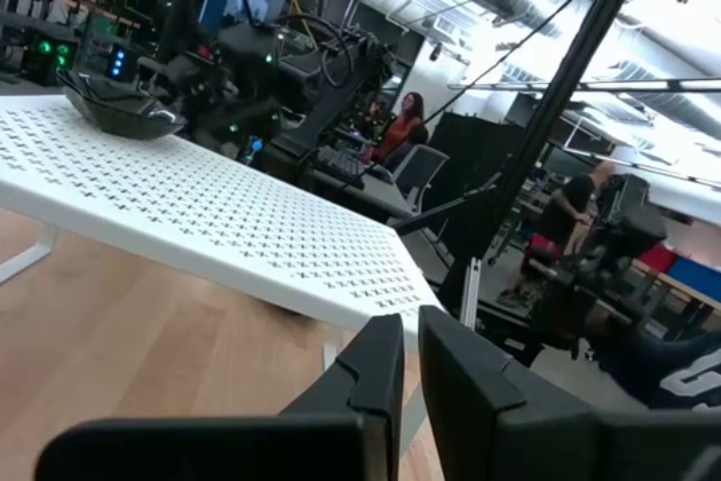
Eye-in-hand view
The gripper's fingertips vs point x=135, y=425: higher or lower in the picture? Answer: higher
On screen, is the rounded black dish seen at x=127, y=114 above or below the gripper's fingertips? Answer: above
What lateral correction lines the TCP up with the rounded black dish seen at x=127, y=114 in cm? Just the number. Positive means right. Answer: -18.6
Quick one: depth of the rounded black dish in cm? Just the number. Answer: 31.6
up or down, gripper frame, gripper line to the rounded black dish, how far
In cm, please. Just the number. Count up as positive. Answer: 3.8
